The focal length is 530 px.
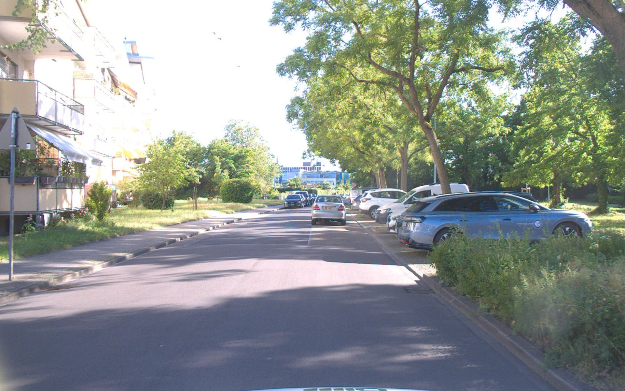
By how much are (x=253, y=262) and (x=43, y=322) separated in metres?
5.86

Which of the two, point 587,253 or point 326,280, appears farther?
point 326,280

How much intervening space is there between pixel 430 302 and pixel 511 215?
5.97m

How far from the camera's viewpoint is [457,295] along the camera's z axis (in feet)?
26.6

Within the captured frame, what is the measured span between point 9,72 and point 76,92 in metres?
13.7

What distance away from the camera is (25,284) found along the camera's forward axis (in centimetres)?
947

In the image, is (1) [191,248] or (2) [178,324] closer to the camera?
(2) [178,324]

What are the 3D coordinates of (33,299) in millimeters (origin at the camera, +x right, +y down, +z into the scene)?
(-4642, 1677, 8595)

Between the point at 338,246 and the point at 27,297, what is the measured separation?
9462 millimetres

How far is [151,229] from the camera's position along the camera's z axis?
22.1 meters

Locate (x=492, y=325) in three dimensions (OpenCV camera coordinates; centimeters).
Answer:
(212, 154, 638)

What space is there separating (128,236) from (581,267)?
16.0 m

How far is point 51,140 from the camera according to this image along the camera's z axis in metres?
17.0

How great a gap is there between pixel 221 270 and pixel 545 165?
27485 mm

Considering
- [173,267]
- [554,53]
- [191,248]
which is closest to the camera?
[554,53]

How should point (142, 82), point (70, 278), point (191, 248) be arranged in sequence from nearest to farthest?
1. point (70, 278)
2. point (191, 248)
3. point (142, 82)

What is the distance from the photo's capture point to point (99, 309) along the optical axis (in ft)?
24.5

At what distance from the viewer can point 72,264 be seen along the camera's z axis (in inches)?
477

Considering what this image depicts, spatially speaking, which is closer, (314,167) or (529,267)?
(529,267)

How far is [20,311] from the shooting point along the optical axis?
7477mm

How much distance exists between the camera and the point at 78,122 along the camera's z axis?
65.0 ft

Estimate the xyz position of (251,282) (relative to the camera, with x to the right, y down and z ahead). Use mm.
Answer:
(-1199, 1555, 9518)

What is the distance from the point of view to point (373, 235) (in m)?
20.9
